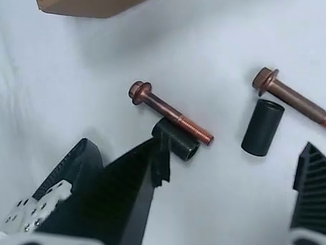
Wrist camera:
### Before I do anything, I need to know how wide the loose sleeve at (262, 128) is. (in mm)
17mm

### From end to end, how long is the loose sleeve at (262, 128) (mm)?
36mm

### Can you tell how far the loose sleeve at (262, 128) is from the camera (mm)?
199mm

